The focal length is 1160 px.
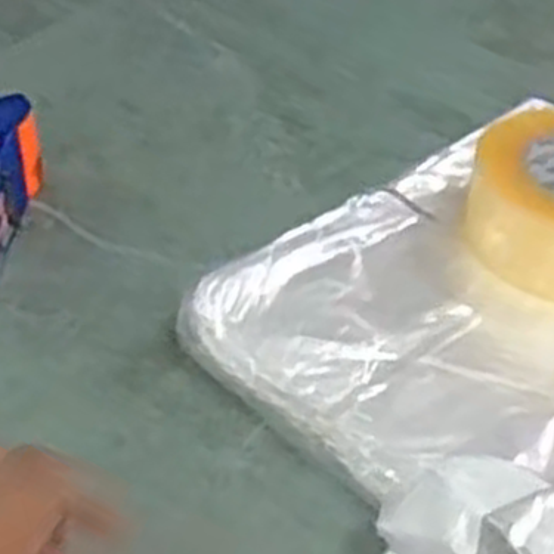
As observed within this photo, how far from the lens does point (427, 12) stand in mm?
994

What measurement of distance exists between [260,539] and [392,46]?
0.511 meters

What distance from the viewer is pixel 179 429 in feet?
1.984

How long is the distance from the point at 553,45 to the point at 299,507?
1.794 ft

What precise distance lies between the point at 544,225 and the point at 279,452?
21.0 centimetres

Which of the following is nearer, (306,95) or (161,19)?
(306,95)

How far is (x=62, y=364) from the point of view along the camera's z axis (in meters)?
0.637

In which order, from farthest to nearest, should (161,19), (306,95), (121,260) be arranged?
(161,19) → (306,95) → (121,260)

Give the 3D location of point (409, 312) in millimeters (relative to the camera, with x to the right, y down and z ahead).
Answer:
(73, 20, 635)

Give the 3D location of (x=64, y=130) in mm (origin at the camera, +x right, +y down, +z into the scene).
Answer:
(-149, -102, 818)

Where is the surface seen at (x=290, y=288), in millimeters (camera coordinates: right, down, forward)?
(7, 7, 635)

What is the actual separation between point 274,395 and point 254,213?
0.196m

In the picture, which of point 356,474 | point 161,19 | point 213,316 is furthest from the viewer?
point 161,19

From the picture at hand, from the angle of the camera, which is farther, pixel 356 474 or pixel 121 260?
pixel 121 260

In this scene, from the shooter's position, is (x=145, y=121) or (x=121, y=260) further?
(x=145, y=121)

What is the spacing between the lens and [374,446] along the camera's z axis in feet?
1.839

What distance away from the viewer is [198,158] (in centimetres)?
80.4

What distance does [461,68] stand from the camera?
3.017 ft

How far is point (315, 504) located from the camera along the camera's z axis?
56.8cm

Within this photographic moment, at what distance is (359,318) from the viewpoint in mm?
626

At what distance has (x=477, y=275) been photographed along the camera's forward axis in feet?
2.201

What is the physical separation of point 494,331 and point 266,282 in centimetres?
12.7

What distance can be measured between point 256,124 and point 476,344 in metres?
0.294
